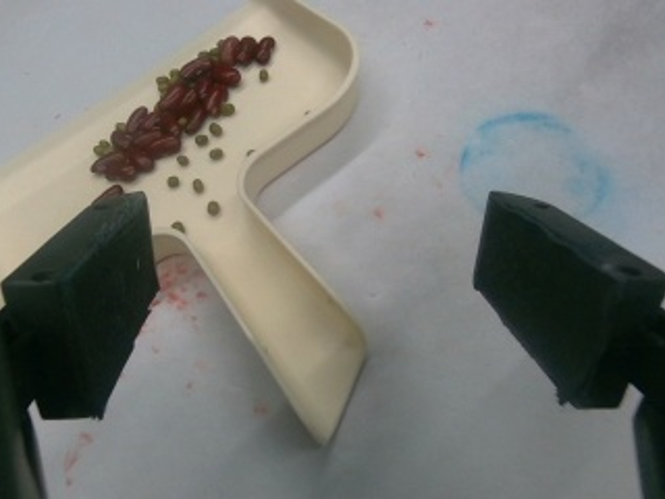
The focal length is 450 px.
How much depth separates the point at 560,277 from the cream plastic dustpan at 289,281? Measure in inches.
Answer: 2.7 inches
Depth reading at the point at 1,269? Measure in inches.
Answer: 6.7 inches
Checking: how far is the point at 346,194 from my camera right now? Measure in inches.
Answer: 6.5 inches
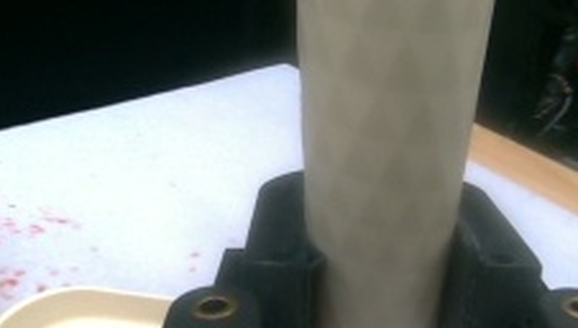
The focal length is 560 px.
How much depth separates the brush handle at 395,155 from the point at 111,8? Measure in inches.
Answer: 38.8 inches
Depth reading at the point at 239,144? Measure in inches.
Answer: 16.2 inches
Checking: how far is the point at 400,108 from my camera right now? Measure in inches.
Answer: 2.7 inches
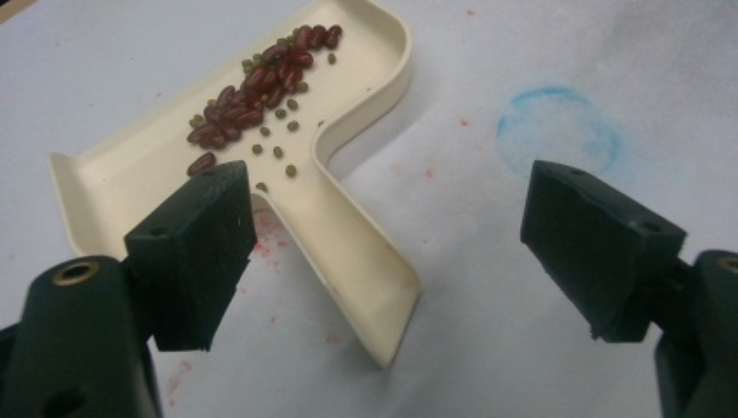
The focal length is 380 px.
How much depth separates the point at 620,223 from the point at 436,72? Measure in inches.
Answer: 4.3 inches
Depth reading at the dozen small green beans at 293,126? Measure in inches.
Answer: 7.1 inches
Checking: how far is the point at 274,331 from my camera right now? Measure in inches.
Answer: 5.5 inches
